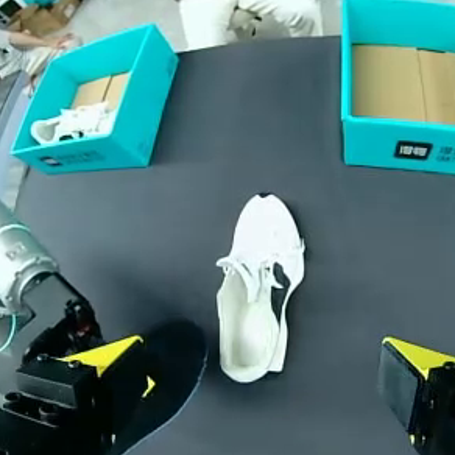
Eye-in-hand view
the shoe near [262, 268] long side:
278 mm
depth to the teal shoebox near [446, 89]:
535 mm
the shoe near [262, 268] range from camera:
451 mm
